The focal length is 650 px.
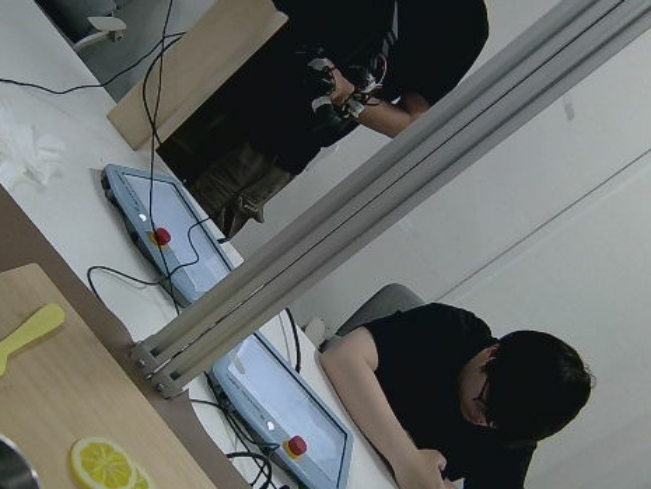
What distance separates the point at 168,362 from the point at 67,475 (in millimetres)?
186

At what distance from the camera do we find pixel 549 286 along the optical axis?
250.3cm

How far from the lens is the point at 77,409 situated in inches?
21.29

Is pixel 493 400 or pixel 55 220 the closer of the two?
pixel 55 220

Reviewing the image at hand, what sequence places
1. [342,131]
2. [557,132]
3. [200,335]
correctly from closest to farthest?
[200,335] → [342,131] → [557,132]

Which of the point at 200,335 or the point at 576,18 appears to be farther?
the point at 200,335

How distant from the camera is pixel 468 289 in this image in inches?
100.48

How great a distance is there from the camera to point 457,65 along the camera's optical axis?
5.267ft

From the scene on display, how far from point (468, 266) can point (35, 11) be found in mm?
1763

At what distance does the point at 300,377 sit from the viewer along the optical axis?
1154 mm

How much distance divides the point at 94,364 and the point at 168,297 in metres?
0.434

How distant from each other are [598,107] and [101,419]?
221.5 cm

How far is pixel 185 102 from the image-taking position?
1.277 meters

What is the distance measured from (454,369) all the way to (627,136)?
136.4 cm

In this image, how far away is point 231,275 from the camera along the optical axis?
633mm

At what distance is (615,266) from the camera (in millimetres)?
2448

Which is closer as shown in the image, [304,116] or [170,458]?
[170,458]

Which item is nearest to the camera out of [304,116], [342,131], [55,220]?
[55,220]

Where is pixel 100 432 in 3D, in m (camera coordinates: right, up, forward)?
(-0.196, -0.163, 0.545)

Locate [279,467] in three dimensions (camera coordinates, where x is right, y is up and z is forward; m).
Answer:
(-0.070, -0.336, 0.961)

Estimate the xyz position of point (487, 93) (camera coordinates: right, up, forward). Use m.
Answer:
(0.137, 0.128, 0.565)

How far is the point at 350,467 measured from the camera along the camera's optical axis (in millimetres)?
1165

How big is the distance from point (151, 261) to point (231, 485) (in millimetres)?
481
